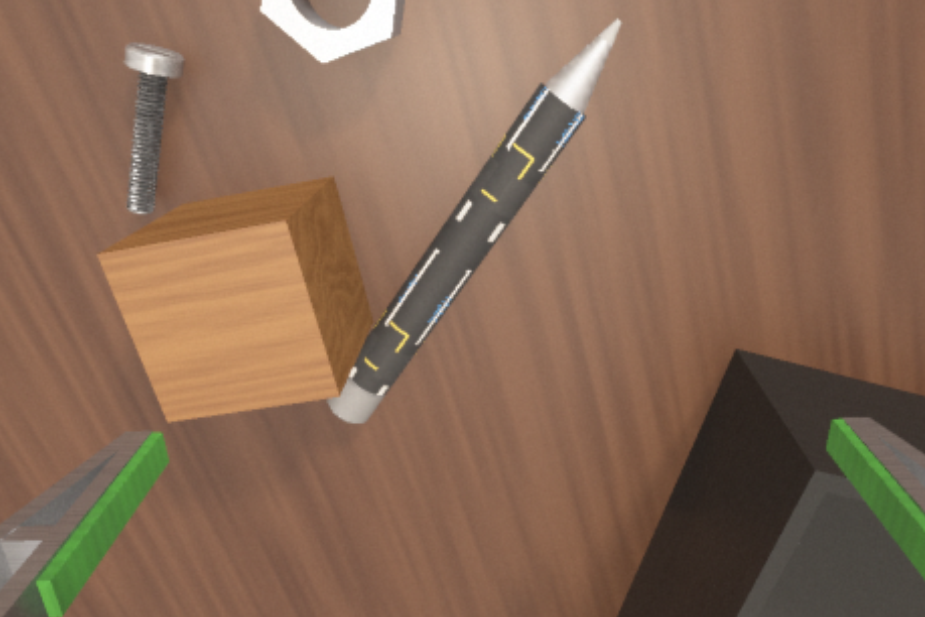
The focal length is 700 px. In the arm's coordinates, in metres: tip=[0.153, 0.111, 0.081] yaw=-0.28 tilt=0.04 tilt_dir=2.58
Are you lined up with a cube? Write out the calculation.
Cube: pixel (244, 299)
Where the gripper would land: (502, 286)
Error right in the picture ~ -0.049 m
Error up in the picture ~ 0.012 m
Picture right, in the arm's axes = (cos(yaw), sin(yaw)) = (cos(-0.28), sin(-0.28)) = (0.961, -0.276)
Picture up, in the arm's axes = (-sin(yaw), cos(yaw)) = (0.276, 0.961)
Move = error right * picture right + error up * picture up = -0.049 * (0.961, -0.276) + 0.012 * (0.276, 0.961) = (-0.044, 0.025) m
Goal = tip + move = (0.153, 0.111) + (-0.044, 0.025) = (0.109, 0.136) m
Length of the move = sqrt((-0.044)**2 + 0.025**2) = 0.051 m
Lined up (within 0.02 m)? 0.051 >= 0.02, so no
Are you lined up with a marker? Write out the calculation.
Marker: pixel (474, 228)
Where the gripper would land: (502, 286)
Error right in the picture ~ -0.006 m
Error up in the picture ~ 0.018 m
Picture right, in the arm's axes = (cos(yaw), sin(yaw)) = (cos(-0.28), sin(-0.28)) = (0.961, -0.276)
Picture up, in the arm's axes = (-sin(yaw), cos(yaw)) = (0.276, 0.961)
Move = error right * picture right + error up * picture up = -0.006 * (0.961, -0.276) + 0.018 * (0.276, 0.961) = (-0.001, 0.019) m
Goal = tip + move = (0.153, 0.111) + (-0.001, 0.019) = (0.152, 0.130) m
Length of the move = sqrt((-0.001)**2 + 0.019**2) = 0.019 m
Lined up (within 0.02 m)? 0.019 < 0.02, so yes
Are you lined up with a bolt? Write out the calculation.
Bolt: pixel (148, 119)
Where the gripper would land: (502, 286)
Error right in the picture ~ -0.076 m
Error up in the picture ~ 0.041 m
Picture right, in the arm's axes = (cos(yaw), sin(yaw)) = (cos(-0.28), sin(-0.28)) = (0.961, -0.276)
Picture up, in the arm's axes = (-sin(yaw), cos(yaw)) = (0.276, 0.961)
Move = error right * picture right + error up * picture up = -0.076 * (0.961, -0.276) + 0.041 * (0.276, 0.961) = (-0.062, 0.060) m
Goal = tip + move = (0.153, 0.111) + (-0.062, 0.060) = (0.091, 0.171) m
Length of the move = sqrt((-0.062)**2 + 0.060**2) = 0.086 m
Lined up (within 0.02 m)? 0.086 >= 0.02, so no
